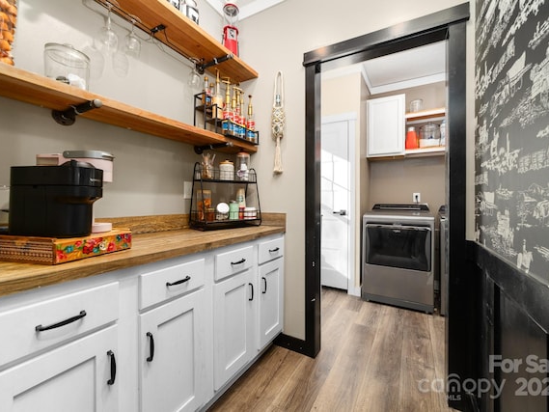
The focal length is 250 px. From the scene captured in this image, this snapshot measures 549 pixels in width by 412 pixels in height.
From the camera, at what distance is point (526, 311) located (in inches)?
27.4

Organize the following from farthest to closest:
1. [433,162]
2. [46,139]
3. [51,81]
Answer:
[433,162], [46,139], [51,81]

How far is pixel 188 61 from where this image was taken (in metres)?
1.79

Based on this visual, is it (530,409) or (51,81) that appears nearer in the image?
(530,409)

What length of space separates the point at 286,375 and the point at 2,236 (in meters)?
1.56

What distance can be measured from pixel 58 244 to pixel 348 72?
324 cm

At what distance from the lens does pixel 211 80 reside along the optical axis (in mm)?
1970

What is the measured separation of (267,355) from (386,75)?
3.56 meters

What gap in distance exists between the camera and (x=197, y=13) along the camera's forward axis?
5.07ft

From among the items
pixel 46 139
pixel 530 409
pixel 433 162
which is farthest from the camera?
pixel 433 162

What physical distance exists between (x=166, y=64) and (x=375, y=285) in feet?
9.23

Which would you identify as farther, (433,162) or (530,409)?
(433,162)

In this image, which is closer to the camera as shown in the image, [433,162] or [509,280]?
[509,280]

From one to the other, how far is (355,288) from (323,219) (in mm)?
920

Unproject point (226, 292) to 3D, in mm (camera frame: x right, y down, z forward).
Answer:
(-256, 465, 1325)

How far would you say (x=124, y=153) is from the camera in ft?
4.70

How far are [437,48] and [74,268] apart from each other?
3.61 m

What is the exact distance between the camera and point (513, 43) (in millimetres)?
801

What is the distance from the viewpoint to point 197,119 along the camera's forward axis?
6.07ft

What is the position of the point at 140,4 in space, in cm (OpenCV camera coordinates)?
(-70, -105, 130)

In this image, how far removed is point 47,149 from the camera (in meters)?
1.13

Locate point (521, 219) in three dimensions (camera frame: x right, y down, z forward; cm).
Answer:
(77, 4, 75)

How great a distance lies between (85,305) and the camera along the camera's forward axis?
2.50 ft
